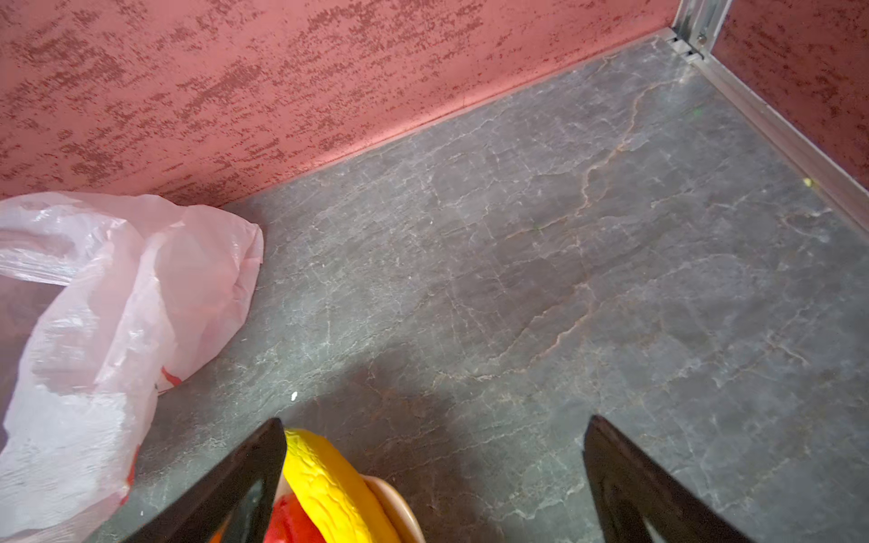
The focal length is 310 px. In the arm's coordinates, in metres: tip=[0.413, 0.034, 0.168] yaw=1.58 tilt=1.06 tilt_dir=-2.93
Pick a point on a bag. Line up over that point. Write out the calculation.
Bag: at (152, 264)
Spot straight below the gripper: (498, 453)
Error right in the picture ≈ -0.244 m
Error up in the picture ≈ 0.125 m
Picture right, in the arm's axes = (cos(yaw), sin(yaw)) = (cos(1.58), sin(1.58)) = (-0.009, 1.000)
Picture up, in the arm's axes = (-sin(yaw), cos(yaw)) = (-1.000, -0.009)
Move = error right × picture right + error up × picture up = -0.244 × (-0.009, 1.000) + 0.125 × (-1.000, -0.009) = (-0.123, -0.245) m
New position = tip + move = (0.413, 0.034) + (-0.123, -0.245) = (0.290, -0.211) m
Distance to move = √((-0.123)² + (-0.245)²) = 0.274 m
Already lined up (within 0.02 m)? 0.274 ≥ 0.02, so no
